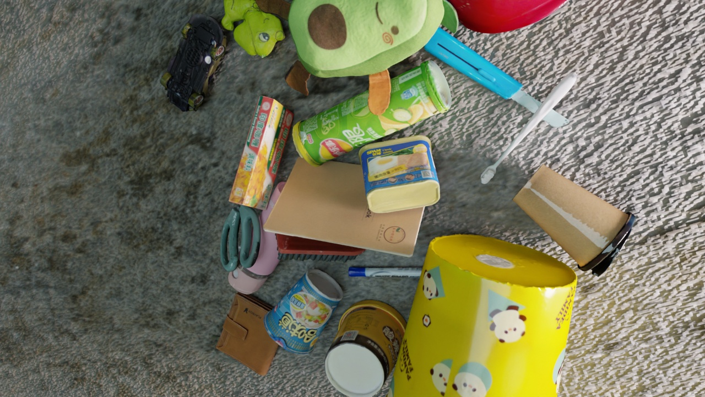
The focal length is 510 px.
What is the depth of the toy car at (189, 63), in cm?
78.3
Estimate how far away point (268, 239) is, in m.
0.79
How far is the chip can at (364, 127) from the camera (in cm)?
69.8
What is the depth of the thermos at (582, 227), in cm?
64.3
